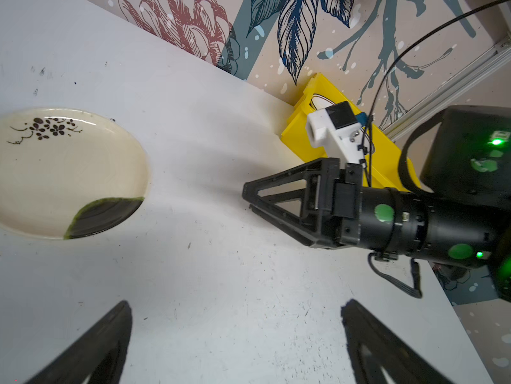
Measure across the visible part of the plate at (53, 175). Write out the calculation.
Actual span ≈ 14.2 cm
Edge pixels: (53, 238), (55, 108)
Span in the image = √((55 - 53)² + (238 - 108)²) = 130 px
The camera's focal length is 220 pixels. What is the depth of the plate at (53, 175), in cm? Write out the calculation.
Distance from the camera = focal length × actual span / span in the image = 220 × 14.2 / 130 = 24.0 cm
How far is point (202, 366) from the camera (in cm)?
21.0
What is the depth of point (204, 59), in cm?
51.6
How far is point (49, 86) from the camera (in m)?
0.273
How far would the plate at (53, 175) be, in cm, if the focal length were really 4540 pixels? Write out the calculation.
Distance from the camera = focal length × actual span / span in the image = 4540 × 14.2 / 130 = 495.9 cm
